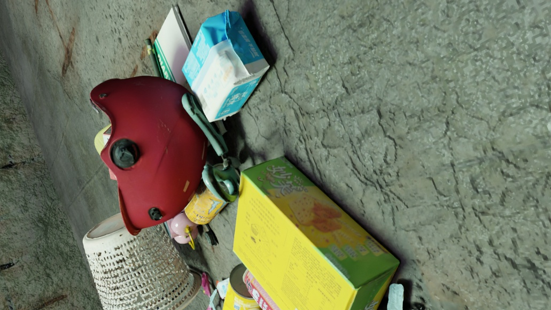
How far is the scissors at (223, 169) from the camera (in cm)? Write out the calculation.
Edge pixels: (191, 93), (232, 202)
True span across the view ≈ 15.7 cm
Span in the image = √((232 - 191)² + (202 - 93)²) = 116 px
Focal length ≈ 490 px
Depth = focal length · true span / span in the image = 490 · 15.7 / 116 = 66.3 cm
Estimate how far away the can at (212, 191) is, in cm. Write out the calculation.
Edge pixels: (231, 164), (202, 225)
True span across the view ≈ 11.1 cm
Span in the image = √((231 - 202)² + (225 - 164)²) = 68 px
Depth = focal length · true span / span in the image = 490 · 11.1 / 68 = 80.0 cm
